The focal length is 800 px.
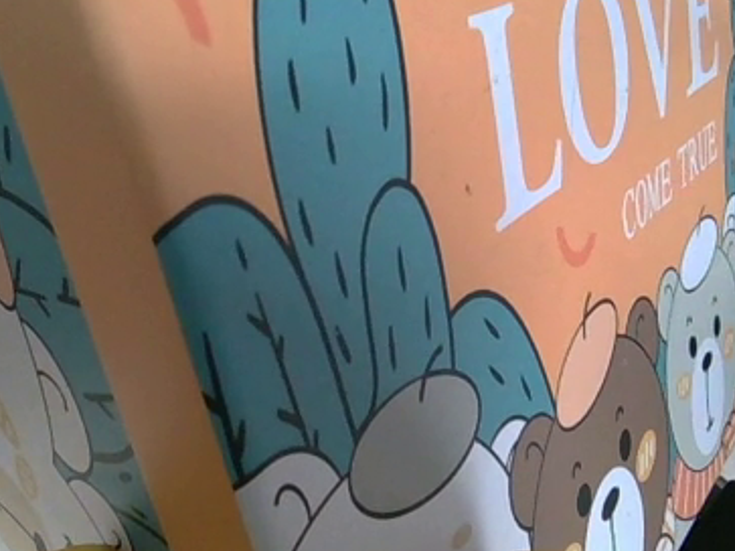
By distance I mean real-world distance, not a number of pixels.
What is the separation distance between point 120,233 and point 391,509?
0.039 meters

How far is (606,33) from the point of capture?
4.36 inches

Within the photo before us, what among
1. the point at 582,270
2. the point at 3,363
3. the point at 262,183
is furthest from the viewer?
the point at 582,270

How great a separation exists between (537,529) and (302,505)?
0.155 feet

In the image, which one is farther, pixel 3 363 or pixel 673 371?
pixel 673 371

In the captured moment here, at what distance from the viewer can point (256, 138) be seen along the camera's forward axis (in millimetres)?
63

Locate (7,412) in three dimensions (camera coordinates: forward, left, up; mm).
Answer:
(91, 43, -16)

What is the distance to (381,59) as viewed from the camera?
74 millimetres

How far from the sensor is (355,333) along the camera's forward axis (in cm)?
7.4

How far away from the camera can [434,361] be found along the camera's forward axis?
0.084m

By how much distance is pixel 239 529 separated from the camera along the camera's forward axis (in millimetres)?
66

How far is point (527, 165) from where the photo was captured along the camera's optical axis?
96 mm

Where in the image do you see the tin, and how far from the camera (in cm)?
(341,112), 7.0 cm

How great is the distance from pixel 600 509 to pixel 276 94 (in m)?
0.086

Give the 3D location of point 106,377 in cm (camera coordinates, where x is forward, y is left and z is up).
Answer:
(7.0, 2.4, -0.9)

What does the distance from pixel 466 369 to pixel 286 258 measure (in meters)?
0.031

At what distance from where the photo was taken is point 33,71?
0.059 m

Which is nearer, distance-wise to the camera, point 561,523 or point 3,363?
point 3,363
